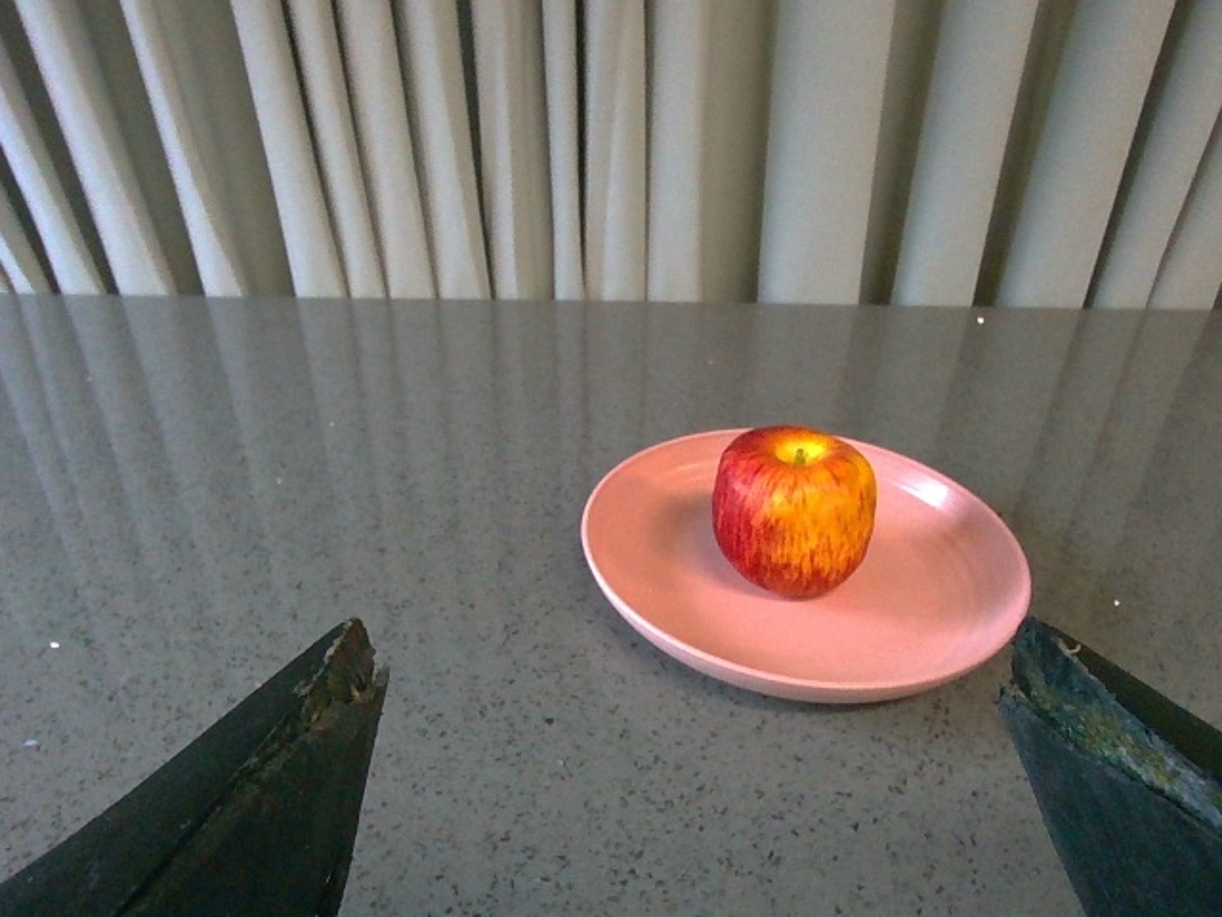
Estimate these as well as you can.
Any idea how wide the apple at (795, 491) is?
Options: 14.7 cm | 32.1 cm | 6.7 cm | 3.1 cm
6.7 cm
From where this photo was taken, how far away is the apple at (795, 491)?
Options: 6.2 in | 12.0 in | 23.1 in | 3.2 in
12.0 in
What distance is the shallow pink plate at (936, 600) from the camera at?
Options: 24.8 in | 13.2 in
13.2 in
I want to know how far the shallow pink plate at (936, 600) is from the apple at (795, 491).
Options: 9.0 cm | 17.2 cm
9.0 cm
